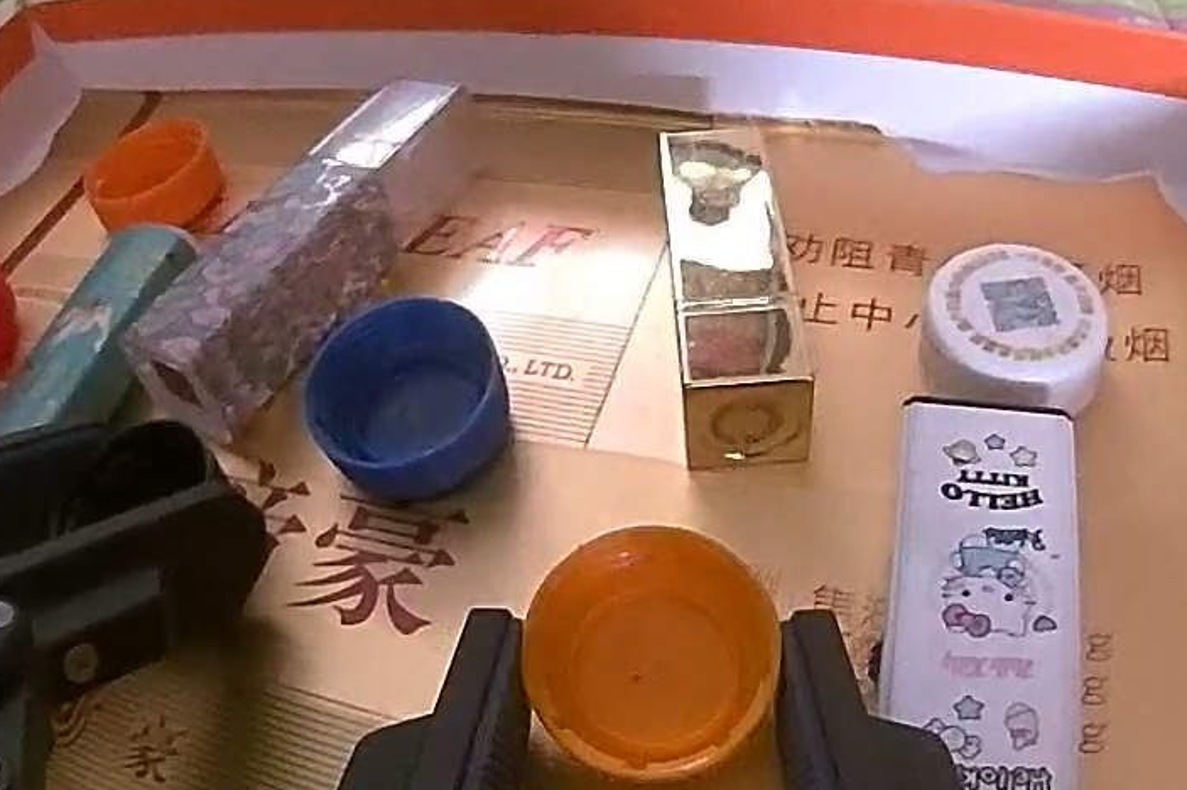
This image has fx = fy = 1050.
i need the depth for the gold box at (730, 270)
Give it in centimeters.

Roughly 15.3 centimeters.

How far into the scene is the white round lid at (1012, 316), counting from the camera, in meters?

I'd say 0.150 meters.

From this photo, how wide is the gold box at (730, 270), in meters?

Approximately 0.018 meters.

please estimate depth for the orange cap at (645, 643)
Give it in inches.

I'd estimate 4.8 inches.

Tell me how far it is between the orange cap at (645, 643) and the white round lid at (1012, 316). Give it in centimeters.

roughly 7.3 centimeters

